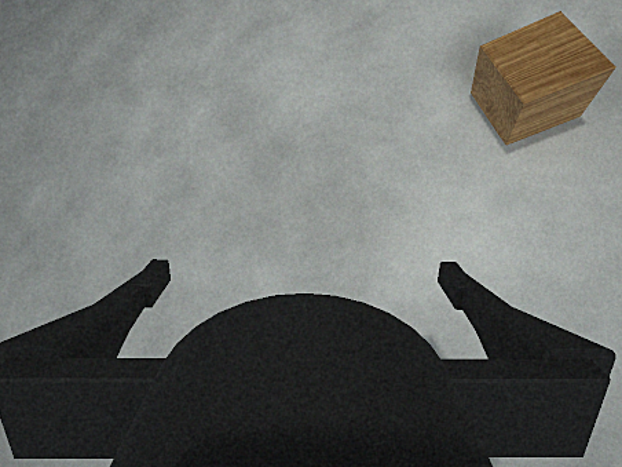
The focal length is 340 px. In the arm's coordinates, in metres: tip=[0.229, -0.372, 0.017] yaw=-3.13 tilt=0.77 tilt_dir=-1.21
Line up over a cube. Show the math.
Cube: pixel (538, 77)
Spot straight below the gripper: (355, 297)
Offset right in the image: about 0.116 m
Offset up in the image: about 0.110 m
Image right, in the arm's axes = (cos(yaw), sin(yaw)) = (cos(-3.13), sin(-3.13)) = (-1.000, -0.012)
Image up, in the arm's axes = (-sin(yaw), cos(yaw)) = (0.012, -1.000)
Move = offset right * image right + offset up * image up = 0.116 * (-1.000, -0.012) + 0.110 * (0.012, -1.000) = (-0.115, -0.111) m
Goal = tip + move = (0.229, -0.372) + (-0.115, -0.111) = (0.114, -0.483) m
Length of the move = sqrt((-0.115)^2 + (-0.111)^2) = 0.160 m
Lined up before the move (within 0.02 m)? 0.160 >= 0.02, so no
